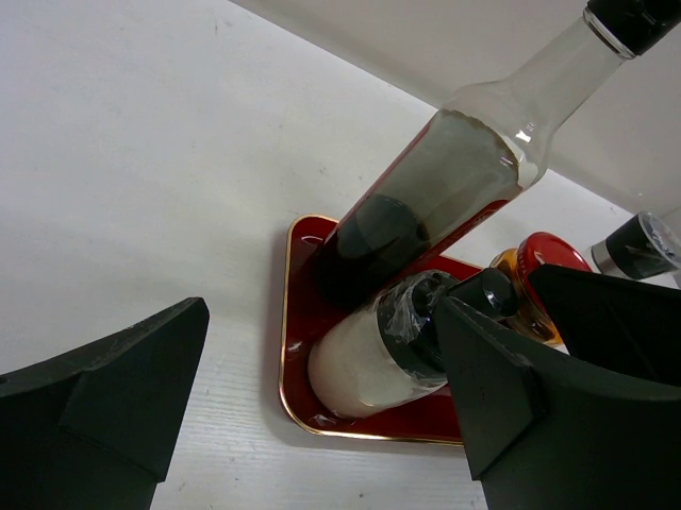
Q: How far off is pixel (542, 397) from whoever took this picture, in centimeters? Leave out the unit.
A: 7.5
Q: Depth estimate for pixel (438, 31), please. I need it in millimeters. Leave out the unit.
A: 508
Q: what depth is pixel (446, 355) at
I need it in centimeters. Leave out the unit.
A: 13.9
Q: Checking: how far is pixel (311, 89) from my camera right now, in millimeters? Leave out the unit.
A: 453
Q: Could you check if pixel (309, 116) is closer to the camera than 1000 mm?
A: yes
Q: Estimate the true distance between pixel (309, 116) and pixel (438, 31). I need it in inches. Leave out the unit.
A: 8.7
